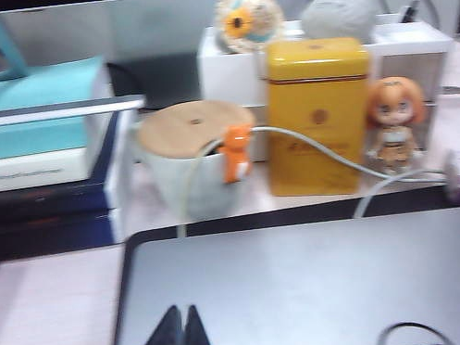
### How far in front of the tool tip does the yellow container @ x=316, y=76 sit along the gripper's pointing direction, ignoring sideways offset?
The yellow container @ x=316, y=76 is 10.2 in ahead.

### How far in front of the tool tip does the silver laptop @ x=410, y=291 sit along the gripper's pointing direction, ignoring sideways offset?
The silver laptop @ x=410, y=291 is 4.4 in ahead.

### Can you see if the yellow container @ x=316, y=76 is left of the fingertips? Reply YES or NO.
NO.

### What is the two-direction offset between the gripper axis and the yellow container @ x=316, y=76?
The gripper should go 3.0 in right and 1.9 in down.

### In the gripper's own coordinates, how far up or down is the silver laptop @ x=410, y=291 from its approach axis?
The up/down offset of the silver laptop @ x=410, y=291 from the tool axis, in gripper coordinates, is 4.9 in down.

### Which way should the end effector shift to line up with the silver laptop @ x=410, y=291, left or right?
Looks like right.

